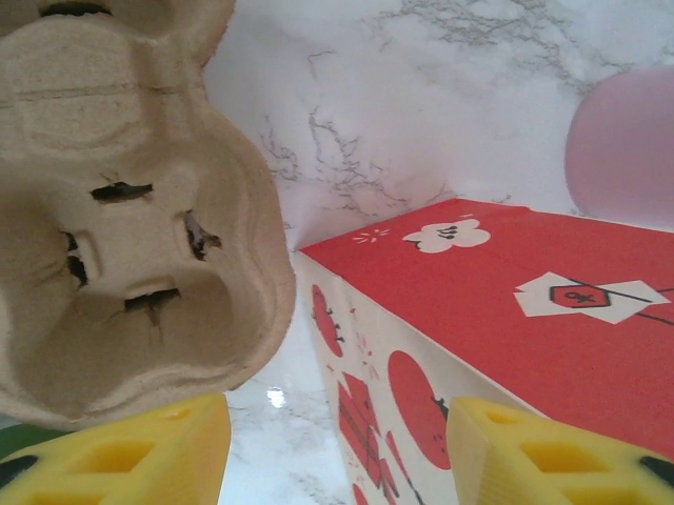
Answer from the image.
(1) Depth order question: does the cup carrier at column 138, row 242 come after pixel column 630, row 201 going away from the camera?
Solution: No
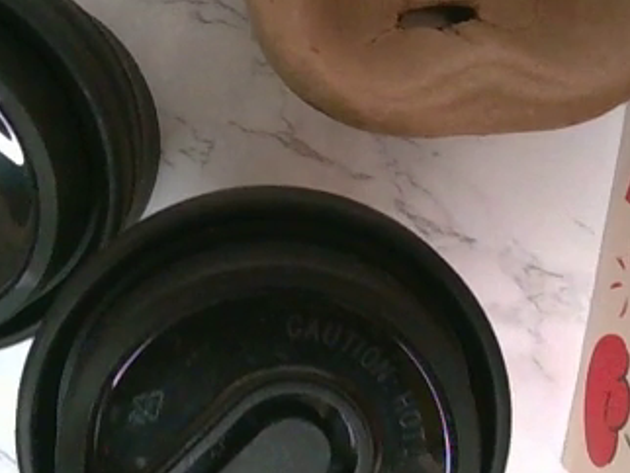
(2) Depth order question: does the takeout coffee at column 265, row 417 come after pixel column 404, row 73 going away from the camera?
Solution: No
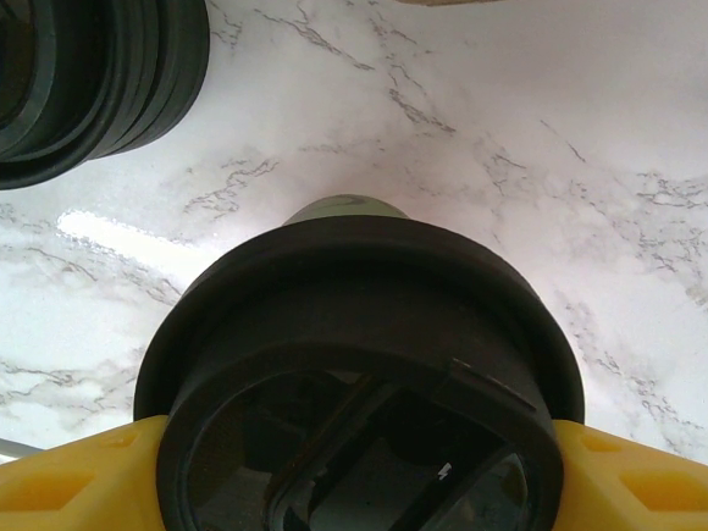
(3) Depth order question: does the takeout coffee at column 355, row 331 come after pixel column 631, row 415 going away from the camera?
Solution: No
